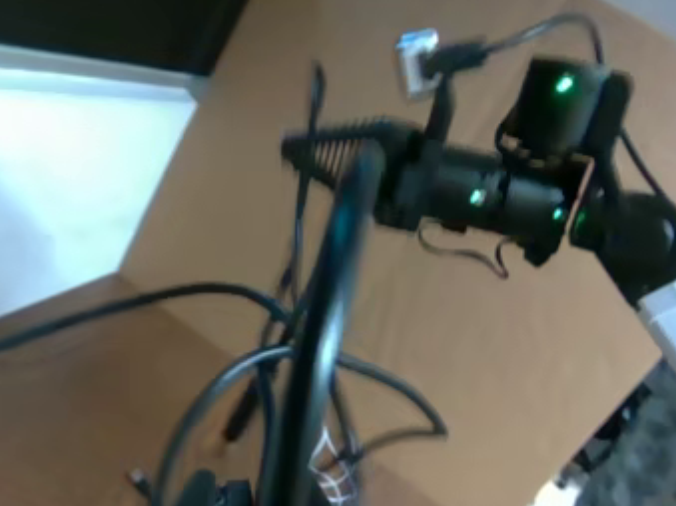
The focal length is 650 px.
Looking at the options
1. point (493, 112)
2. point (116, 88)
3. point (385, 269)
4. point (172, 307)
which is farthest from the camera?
point (172, 307)

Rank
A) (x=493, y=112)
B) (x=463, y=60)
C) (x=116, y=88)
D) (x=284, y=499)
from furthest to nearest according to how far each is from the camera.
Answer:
(x=493, y=112) > (x=116, y=88) > (x=463, y=60) > (x=284, y=499)

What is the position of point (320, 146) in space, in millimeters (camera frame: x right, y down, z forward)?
(-14, -77, 474)

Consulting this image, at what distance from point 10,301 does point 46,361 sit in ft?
0.35

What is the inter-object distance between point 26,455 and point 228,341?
0.49m

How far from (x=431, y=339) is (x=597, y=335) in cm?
24.1

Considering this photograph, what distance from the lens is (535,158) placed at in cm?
47.9

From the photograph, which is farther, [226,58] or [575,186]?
[226,58]

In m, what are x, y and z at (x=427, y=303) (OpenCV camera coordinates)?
(0.140, 0.082, 1.065)

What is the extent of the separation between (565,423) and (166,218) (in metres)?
0.74

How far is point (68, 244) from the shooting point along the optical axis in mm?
944

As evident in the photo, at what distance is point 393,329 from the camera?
1.08 meters

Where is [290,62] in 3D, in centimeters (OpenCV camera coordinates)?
(-7.8, -30.1, 103.4)

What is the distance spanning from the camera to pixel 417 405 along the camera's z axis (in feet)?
3.60

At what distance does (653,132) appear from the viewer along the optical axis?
3.133 ft

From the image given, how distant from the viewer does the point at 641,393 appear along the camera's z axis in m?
1.44

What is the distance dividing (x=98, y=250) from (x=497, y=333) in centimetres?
66.1

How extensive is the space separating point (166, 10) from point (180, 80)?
0.415 ft

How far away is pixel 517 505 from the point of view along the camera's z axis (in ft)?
3.61

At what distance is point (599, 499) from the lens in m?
1.41

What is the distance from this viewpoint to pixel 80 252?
39.09 inches

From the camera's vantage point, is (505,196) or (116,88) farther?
(116,88)

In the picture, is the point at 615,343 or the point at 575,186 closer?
the point at 575,186
